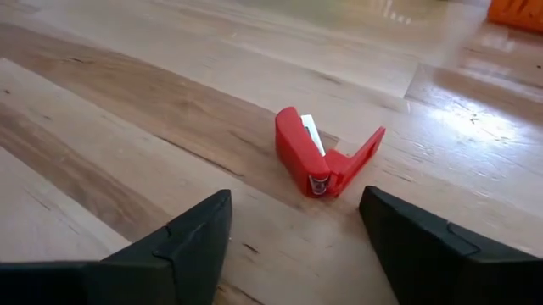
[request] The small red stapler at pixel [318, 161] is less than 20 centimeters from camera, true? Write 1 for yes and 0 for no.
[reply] 1
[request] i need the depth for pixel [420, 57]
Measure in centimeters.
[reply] Close to 18.0 centimeters.
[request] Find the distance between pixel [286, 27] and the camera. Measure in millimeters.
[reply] I'd estimate 205 millimeters.
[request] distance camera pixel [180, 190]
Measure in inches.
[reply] I'd estimate 4.7 inches.
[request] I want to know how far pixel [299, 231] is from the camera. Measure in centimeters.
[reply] Roughly 10.6 centimeters.
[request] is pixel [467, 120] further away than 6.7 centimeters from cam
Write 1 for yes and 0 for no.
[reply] 1
